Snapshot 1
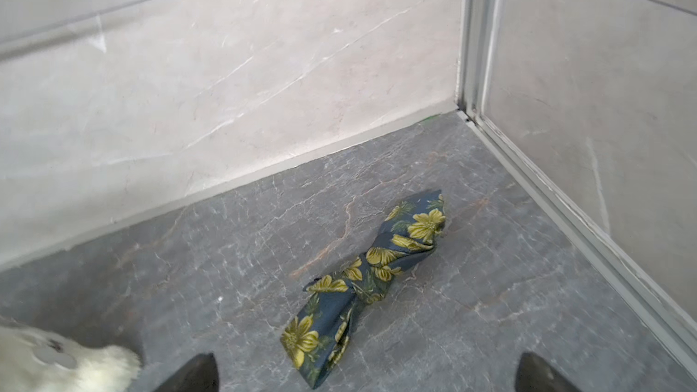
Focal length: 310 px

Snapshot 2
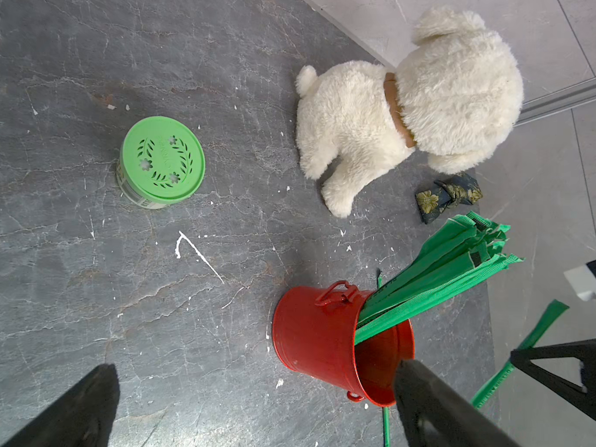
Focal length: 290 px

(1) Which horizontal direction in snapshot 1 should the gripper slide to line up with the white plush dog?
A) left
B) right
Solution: A
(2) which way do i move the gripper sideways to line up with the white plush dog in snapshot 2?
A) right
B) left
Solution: A
